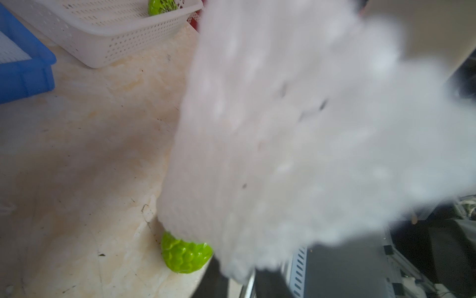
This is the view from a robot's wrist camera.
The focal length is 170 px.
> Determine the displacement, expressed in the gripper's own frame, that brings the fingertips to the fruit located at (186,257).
left: 6.7 cm, down: 11.7 cm and forward: 6.4 cm
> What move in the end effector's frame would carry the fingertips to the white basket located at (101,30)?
left: 18.8 cm, up: 11.8 cm and forward: 20.5 cm
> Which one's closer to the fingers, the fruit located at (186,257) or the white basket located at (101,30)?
fruit
